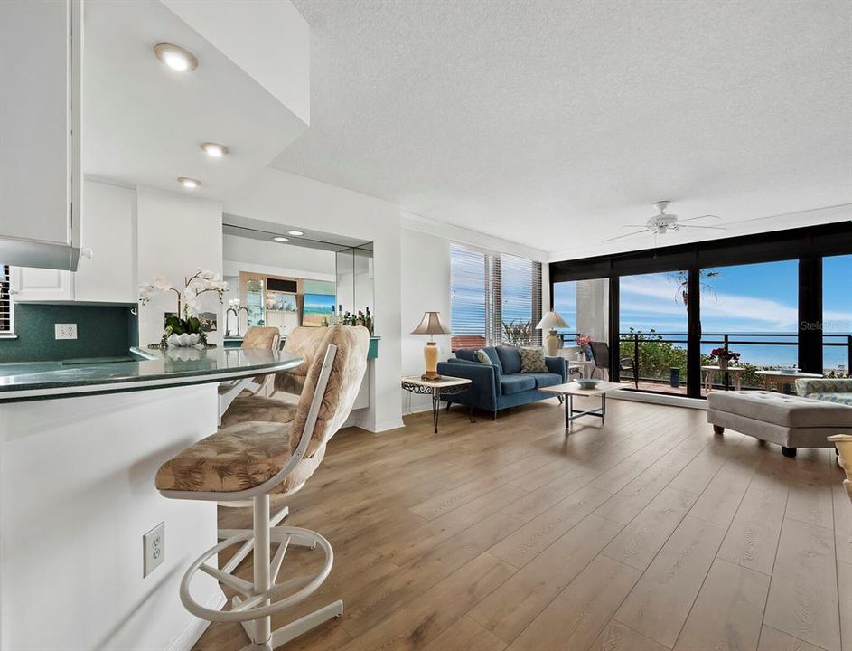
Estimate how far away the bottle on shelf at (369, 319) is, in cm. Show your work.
Opposite edges: (366, 307), (371, 336)
True size ~ 31.5 cm
Apparent size = sqrt((371 - 366)**2 + (336 - 307)**2) = 29 px
Focal length ~ 380 px
Depth = focal length * true size / apparent size = 380 * 31.5 / 29 = 412.8 cm
